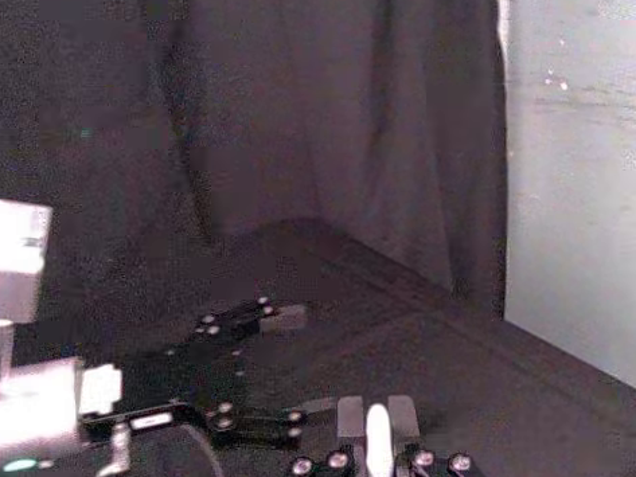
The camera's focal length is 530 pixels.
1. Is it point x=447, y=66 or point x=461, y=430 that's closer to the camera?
Point x=461, y=430
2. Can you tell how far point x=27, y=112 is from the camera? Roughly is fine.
65 cm
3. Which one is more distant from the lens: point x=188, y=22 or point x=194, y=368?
Point x=188, y=22
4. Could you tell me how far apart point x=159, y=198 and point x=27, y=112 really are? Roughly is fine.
20 cm
